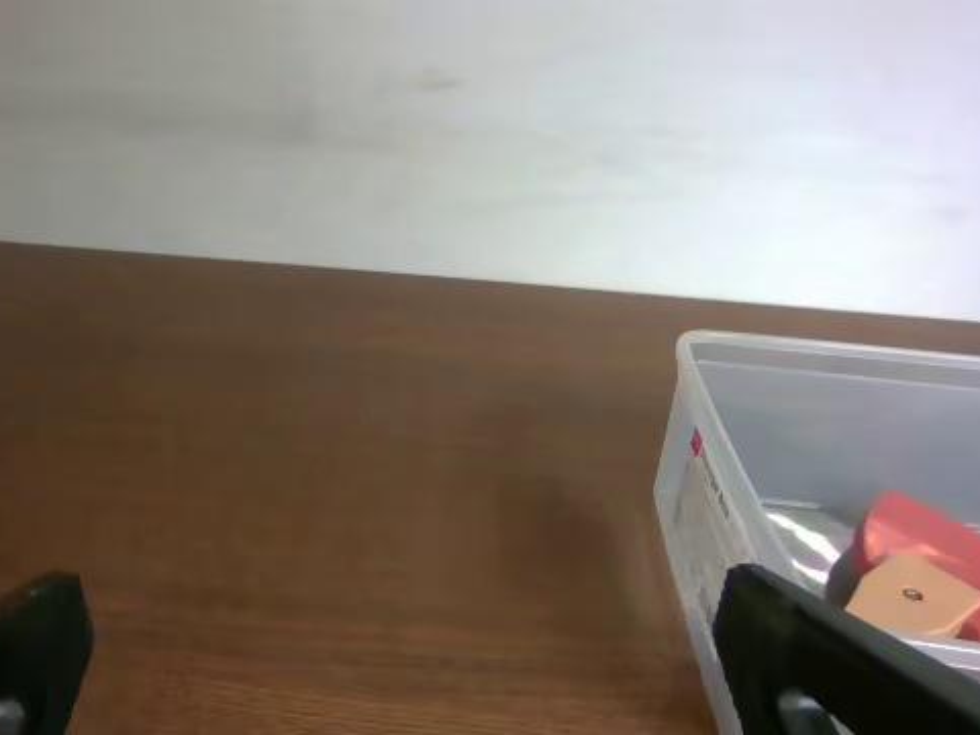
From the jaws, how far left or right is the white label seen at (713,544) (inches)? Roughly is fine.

right by 5 in

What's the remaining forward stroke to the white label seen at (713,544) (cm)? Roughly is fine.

15 cm

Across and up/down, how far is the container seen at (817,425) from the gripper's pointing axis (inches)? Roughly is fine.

right by 8 in, down by 4 in

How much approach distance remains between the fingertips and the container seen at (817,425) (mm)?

226 mm

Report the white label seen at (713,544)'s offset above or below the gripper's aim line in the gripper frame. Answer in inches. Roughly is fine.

down by 5 in

